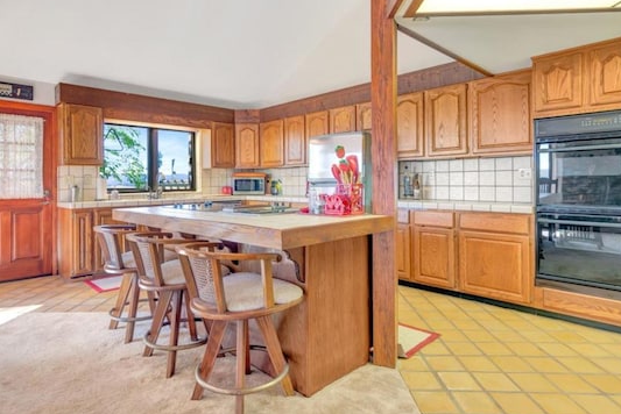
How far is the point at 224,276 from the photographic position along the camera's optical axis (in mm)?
2104

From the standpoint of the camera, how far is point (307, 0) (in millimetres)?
4206

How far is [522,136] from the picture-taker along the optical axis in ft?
11.2

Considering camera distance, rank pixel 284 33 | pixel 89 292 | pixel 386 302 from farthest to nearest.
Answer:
pixel 284 33 > pixel 89 292 > pixel 386 302

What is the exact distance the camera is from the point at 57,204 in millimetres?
4370

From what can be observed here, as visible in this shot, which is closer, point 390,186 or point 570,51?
point 390,186

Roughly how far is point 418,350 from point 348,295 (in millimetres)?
738

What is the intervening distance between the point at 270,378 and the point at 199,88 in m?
4.29

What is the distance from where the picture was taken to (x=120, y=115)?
15.5ft

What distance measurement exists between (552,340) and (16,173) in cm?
536

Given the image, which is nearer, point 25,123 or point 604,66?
point 604,66

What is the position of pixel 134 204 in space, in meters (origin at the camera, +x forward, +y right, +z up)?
(4.56, -2.17, 0.04)

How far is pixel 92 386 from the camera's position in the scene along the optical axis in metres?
1.97

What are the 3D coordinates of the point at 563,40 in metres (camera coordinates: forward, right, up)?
(2.87, 1.86, 1.23)

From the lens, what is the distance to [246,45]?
4.66 m

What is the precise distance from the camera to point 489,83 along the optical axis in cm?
357

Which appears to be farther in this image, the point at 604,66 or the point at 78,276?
the point at 78,276

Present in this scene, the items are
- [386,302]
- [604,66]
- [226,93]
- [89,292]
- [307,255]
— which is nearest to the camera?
[307,255]

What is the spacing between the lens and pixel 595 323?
2.91 m

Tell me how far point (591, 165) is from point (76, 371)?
12.4ft

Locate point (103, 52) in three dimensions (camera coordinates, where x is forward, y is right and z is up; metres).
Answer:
(4.04, -2.26, 1.68)

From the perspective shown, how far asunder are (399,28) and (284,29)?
243cm

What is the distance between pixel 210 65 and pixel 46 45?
69.2 inches
